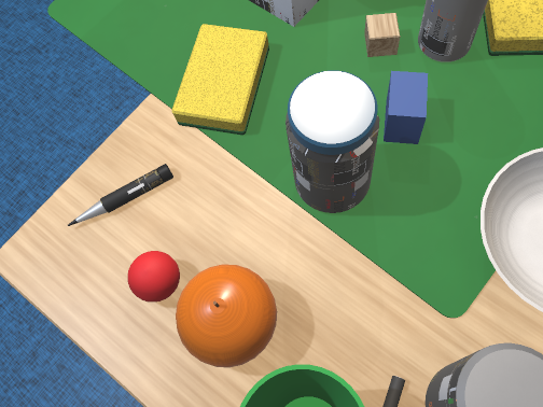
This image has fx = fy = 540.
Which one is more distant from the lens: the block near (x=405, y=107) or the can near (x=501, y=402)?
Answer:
the block
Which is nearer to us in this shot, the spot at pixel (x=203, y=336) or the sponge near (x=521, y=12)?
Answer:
The spot at pixel (x=203, y=336) is in front.
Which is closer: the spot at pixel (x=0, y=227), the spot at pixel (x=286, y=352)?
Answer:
Closer: the spot at pixel (x=286, y=352)
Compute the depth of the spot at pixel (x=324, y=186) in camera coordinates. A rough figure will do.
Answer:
Depth: 42 cm.
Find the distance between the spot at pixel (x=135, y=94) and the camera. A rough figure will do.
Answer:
Depth: 167 cm.
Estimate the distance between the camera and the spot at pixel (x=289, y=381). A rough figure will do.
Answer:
That's 37 cm.
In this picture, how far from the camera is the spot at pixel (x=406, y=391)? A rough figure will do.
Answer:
Approximately 42 cm.
